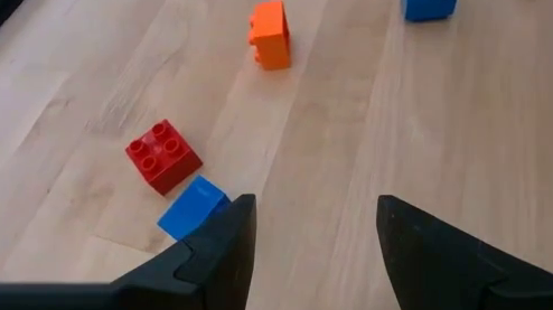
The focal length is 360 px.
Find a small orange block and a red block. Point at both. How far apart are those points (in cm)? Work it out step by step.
Small orange block: pixel (269, 37), depth ≈ 23.0 cm
Red block: pixel (163, 157), depth ≈ 21.0 cm
Offset in the image plane ≈ 9.7 cm
Depth offset = 23.0 - 21.0 = 2.0 cm
Distance = √(offset in the image plane² + depth offset²) = √(9.7² + 2.0²) = 9.9 cm
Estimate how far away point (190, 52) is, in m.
0.28
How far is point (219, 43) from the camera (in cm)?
27.6
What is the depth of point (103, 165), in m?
0.24
